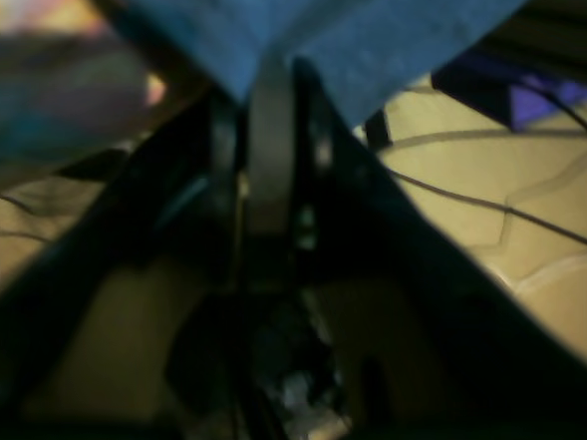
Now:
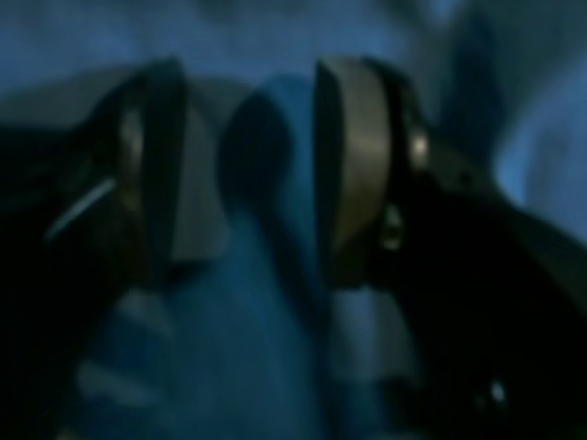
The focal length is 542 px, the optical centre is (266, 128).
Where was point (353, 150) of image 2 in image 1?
moved
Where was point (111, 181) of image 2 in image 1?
on the gripper
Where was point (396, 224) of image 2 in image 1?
on the gripper
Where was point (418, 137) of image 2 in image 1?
on the gripper
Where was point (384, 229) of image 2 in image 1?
on the gripper
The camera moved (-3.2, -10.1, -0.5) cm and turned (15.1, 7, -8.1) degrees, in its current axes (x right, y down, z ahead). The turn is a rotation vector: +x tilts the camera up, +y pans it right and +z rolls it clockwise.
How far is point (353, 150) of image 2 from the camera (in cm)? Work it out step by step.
Same point in image 1: it moved, so can't triangulate
Depth ≈ 8.7 cm
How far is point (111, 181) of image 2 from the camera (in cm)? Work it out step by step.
Same point in image 1: it moves with the camera, so can't triangulate
Depth ≈ 8.5 cm
